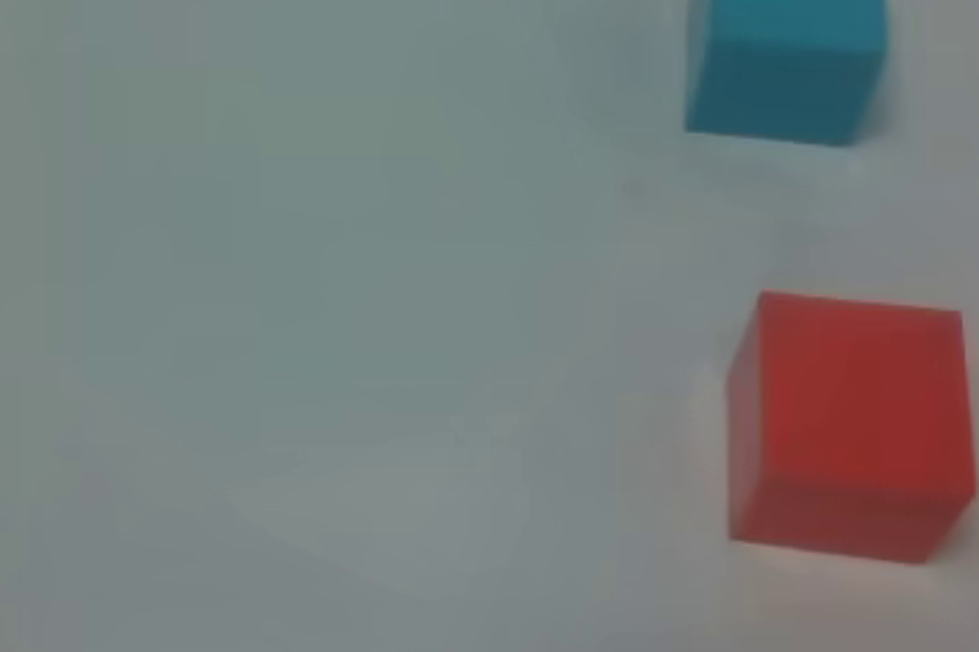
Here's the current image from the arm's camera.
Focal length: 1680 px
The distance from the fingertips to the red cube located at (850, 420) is 24.7 centimetres.
